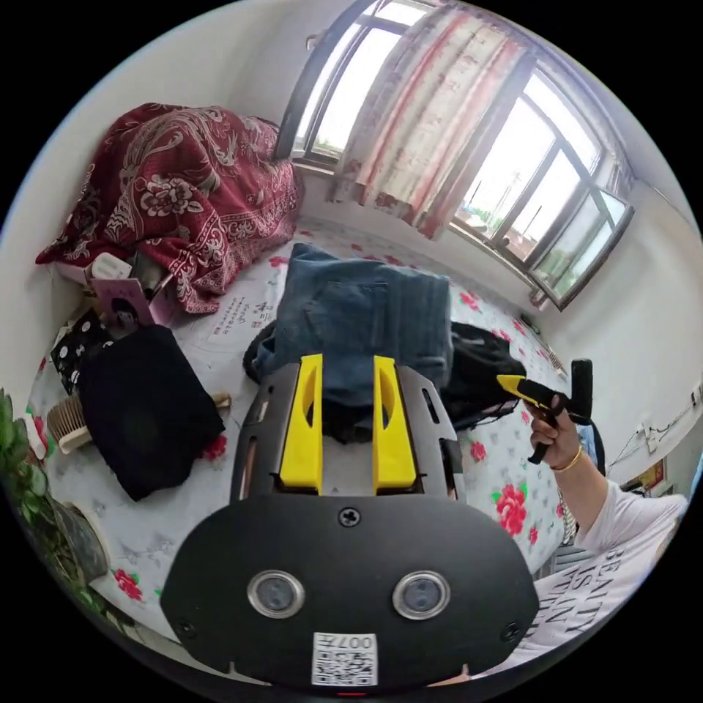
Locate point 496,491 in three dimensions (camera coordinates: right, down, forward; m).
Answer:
(0.423, 0.395, 0.446)

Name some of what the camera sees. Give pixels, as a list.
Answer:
- dark red patterned blanket (176, 183)
- black garment (143, 408)
- potted plant (28, 475)
- folded blue jeans (367, 308)
- curtained window (512, 146)

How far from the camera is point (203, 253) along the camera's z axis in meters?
0.373

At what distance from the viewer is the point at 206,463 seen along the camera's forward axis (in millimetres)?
285

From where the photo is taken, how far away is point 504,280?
1.382 meters

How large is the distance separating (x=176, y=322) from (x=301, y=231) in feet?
2.560

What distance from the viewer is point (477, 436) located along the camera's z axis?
54.7 cm

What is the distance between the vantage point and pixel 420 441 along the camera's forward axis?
0.072 m

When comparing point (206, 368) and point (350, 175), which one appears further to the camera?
point (350, 175)

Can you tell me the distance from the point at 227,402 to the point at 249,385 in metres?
0.068

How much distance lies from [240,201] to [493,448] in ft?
3.608

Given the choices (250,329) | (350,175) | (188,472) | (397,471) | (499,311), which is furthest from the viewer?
(499,311)

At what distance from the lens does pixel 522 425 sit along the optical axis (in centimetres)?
66.6

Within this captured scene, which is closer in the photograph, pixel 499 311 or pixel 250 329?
pixel 250 329

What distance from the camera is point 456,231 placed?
110.3 cm

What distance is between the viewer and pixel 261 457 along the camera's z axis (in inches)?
2.56

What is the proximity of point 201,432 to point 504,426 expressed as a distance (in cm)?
89.1

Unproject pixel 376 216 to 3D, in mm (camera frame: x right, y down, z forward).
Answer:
(131, -815, 1031)
